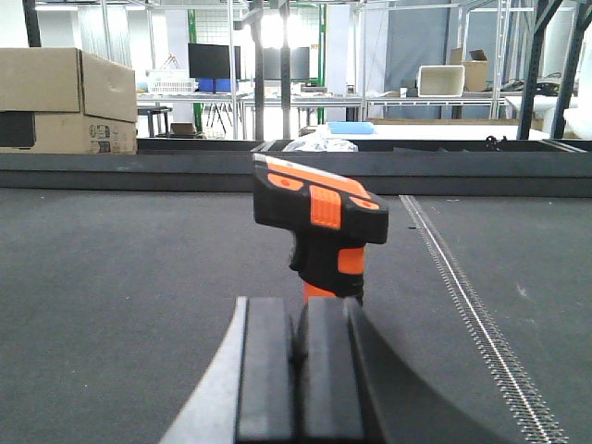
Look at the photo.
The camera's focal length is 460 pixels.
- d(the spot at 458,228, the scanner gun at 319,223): 19.7 inches
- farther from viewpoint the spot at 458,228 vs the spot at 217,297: the spot at 458,228
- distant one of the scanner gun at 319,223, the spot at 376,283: the spot at 376,283
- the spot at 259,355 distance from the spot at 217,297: 17.1 inches
